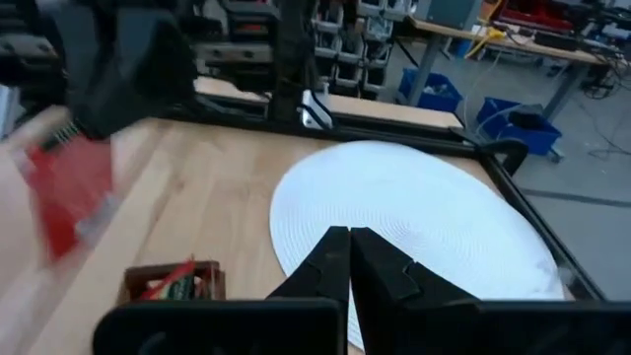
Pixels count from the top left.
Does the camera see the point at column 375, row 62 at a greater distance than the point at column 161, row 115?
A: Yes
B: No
A
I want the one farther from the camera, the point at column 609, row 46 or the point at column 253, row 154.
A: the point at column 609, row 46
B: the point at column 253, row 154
A
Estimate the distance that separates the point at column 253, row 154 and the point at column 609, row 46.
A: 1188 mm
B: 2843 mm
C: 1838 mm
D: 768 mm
B
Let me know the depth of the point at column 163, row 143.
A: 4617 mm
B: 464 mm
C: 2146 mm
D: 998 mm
B
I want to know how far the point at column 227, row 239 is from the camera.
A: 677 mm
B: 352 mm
B
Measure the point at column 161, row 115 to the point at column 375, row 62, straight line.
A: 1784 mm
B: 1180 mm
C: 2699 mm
A
